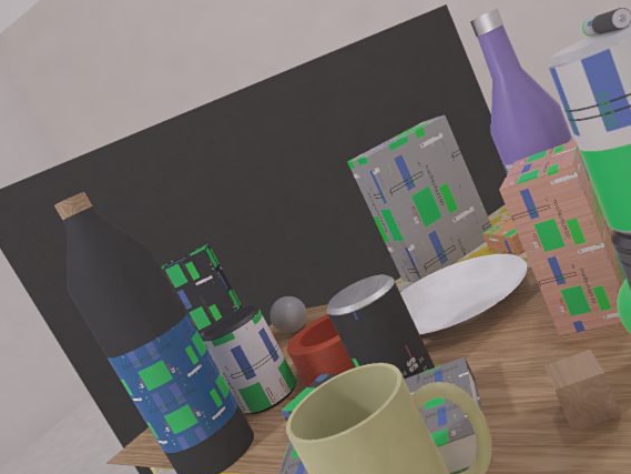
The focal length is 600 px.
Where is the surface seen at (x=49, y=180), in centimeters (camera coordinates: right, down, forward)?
(-44.1, -9.4, 104.0)

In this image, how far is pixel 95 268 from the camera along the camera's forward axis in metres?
0.59

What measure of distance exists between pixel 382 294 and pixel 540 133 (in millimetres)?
229

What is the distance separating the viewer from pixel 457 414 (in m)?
0.47

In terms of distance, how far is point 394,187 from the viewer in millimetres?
846

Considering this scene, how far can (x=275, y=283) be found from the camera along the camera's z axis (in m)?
1.21

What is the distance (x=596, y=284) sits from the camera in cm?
51.9

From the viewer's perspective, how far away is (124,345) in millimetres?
596

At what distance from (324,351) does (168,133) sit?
2.038ft

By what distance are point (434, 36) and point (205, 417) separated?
3.652 ft

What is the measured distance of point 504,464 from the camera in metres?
0.43

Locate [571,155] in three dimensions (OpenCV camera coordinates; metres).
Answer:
(0.227, -0.072, 0.515)

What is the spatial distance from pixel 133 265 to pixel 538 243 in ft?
1.25

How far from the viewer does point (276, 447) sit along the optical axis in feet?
2.02

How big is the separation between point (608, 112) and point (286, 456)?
389 mm

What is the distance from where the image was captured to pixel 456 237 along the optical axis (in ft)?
2.91

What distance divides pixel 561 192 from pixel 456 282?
11.92 inches

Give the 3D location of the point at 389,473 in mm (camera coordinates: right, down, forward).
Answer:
(44, 138, 349)
